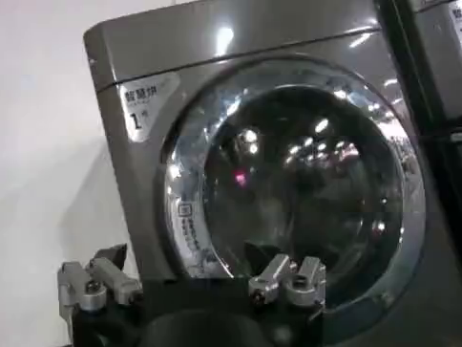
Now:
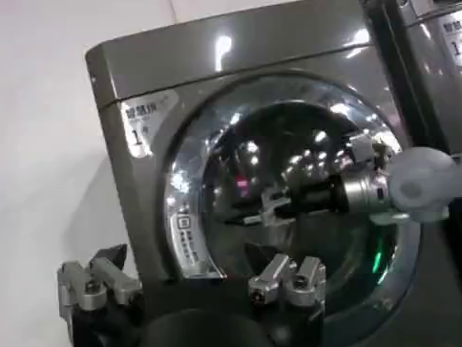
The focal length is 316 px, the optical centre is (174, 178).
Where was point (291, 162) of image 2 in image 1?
[291, 151]
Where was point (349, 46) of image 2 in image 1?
[355, 31]
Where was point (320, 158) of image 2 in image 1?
[320, 148]
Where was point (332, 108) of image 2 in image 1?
[336, 93]
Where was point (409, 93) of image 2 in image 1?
[414, 81]
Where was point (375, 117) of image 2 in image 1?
[381, 104]
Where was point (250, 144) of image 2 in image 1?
[250, 132]
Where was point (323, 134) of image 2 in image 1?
[324, 122]
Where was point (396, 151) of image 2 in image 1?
[402, 142]
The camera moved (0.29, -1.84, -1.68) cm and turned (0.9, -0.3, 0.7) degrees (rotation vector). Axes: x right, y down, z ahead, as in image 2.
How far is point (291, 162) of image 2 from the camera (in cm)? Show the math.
In image 1: (291, 151)
Lens distortion: small
Without the rotation = (291, 151) rotated by (-0.9, 0.3, -0.7) degrees = (292, 155)
Shift in y = 155 - 162 = -7 px, too small to triangulate
Depth ~ 69.6 cm
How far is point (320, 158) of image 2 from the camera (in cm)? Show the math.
In image 1: (320, 148)
Lens distortion: small
Without the rotation = (320, 148) rotated by (-0.9, 0.3, -0.7) degrees = (321, 151)
Shift in y = 151 - 158 = -7 px, too small to triangulate
Depth ~ 69.6 cm
